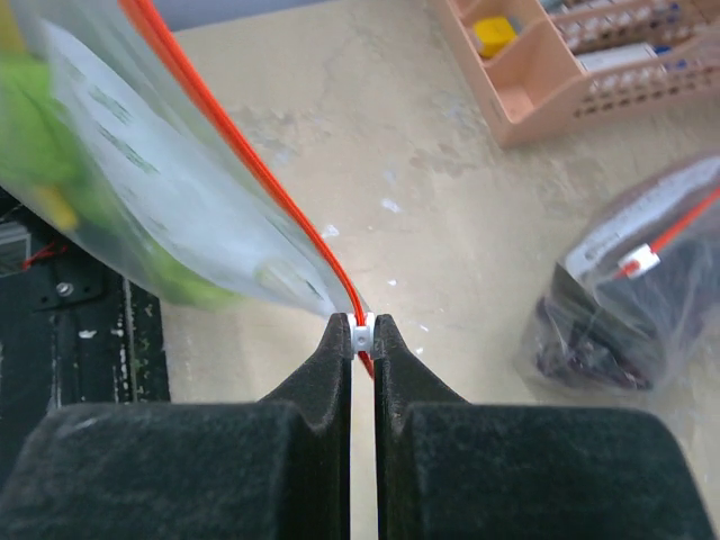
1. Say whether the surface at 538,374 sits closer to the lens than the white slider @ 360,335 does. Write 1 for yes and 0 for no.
0
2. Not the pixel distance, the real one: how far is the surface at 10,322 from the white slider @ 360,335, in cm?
45 cm
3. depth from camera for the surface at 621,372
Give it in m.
0.33 m
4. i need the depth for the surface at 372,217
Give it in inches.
18 in
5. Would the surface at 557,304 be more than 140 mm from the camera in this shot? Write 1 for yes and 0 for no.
1
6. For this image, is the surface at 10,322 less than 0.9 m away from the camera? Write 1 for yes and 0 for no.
1
